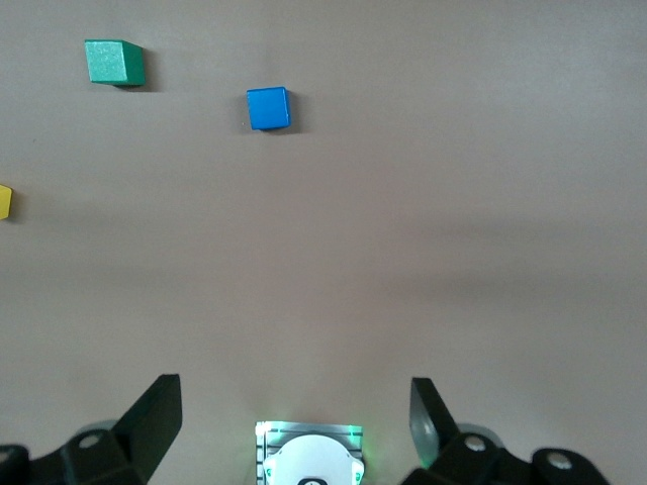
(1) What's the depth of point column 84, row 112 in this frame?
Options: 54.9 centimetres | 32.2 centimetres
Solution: 54.9 centimetres
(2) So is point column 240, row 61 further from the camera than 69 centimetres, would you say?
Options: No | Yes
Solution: No
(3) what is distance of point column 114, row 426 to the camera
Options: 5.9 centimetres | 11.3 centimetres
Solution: 11.3 centimetres
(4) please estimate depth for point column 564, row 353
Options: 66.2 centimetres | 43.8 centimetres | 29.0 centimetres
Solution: 66.2 centimetres
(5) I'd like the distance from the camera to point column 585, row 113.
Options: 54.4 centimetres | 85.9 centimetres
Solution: 54.4 centimetres
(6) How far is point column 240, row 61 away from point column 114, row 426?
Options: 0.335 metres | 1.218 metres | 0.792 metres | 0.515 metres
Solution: 0.515 metres
